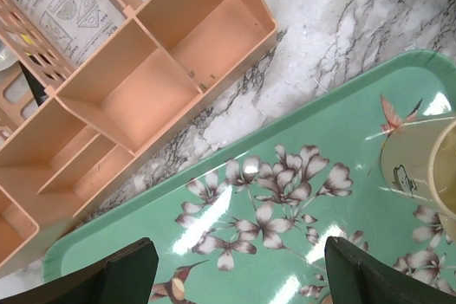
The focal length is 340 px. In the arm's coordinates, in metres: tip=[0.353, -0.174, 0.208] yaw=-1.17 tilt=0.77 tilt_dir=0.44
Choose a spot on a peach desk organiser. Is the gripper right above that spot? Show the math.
Peach desk organiser: at (182, 44)
Going straight down, the gripper lands at: (255, 201)
Gap right in the image ≈ -0.068 m
Gap up in the image ≈ 0.148 m
Image right, in the arm's axes = (cos(yaw), sin(yaw)) = (cos(-1.17), sin(-1.17)) = (0.390, -0.921)
Image up, in the arm's axes = (-sin(yaw), cos(yaw)) = (0.921, 0.390)
Move = gap right * image right + gap up * image up = -0.068 * (0.390, -0.921) + 0.148 * (0.921, 0.390) = (0.110, 0.120) m
New position = tip + move = (0.353, -0.174) + (0.110, 0.120) = (0.463, -0.054) m
Distance to move = sqrt(0.110^2 + 0.120^2) = 0.163 m
Lined up (within 0.02 m)? 0.163 >= 0.02, so no
